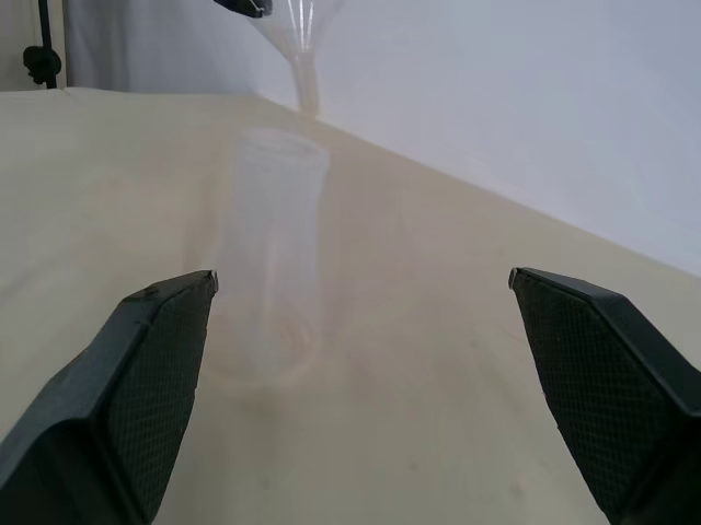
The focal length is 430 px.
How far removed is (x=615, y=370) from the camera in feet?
0.216

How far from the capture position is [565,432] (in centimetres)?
7.9

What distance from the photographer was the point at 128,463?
0.061 m

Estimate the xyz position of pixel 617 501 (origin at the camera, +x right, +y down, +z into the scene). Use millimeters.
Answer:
(43, 38, 66)

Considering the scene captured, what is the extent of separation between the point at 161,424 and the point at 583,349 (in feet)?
0.236

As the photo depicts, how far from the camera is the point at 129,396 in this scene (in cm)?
6.1

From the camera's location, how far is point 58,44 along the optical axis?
971 millimetres

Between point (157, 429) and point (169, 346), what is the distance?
0.044ft

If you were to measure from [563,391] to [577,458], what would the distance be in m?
0.012

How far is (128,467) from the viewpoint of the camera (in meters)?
0.061

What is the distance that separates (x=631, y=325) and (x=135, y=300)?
0.082 metres

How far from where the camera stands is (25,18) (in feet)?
3.028

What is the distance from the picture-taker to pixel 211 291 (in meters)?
0.099

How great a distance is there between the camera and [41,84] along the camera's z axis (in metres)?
0.961

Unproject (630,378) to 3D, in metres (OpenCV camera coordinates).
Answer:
(0.043, 0.018, 0.063)

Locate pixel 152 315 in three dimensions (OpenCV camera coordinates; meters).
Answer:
(-0.030, 0.009, 0.069)

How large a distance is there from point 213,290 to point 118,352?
0.124 feet
